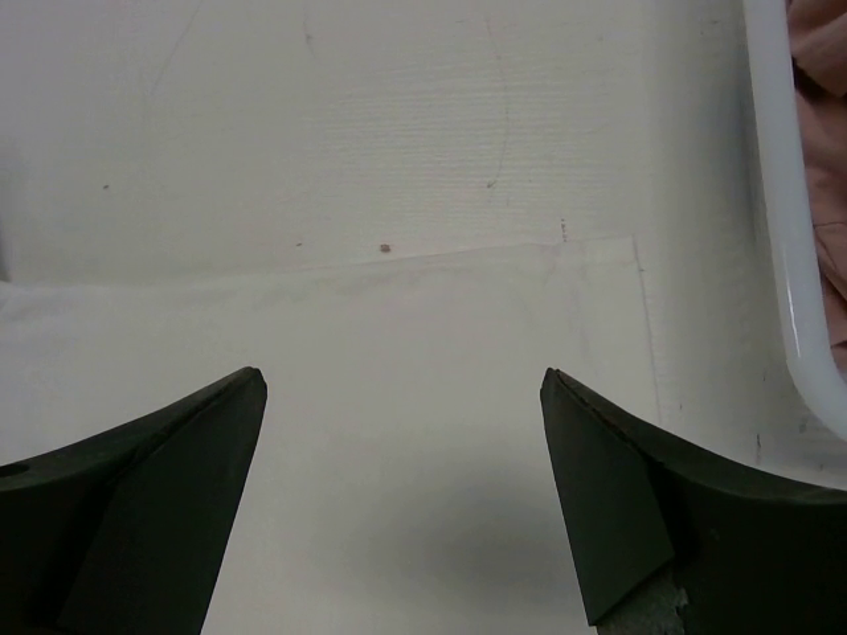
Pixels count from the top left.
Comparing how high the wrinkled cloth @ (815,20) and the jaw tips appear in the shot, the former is higher.
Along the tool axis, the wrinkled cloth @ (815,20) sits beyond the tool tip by 14.1 cm.
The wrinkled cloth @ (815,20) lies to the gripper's right.
